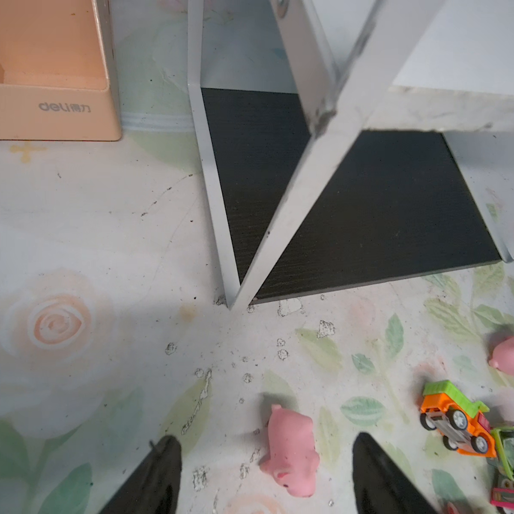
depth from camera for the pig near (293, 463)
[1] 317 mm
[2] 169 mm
[2] 169 mm
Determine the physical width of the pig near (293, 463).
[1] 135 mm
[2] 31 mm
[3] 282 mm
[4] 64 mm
[2] 31 mm
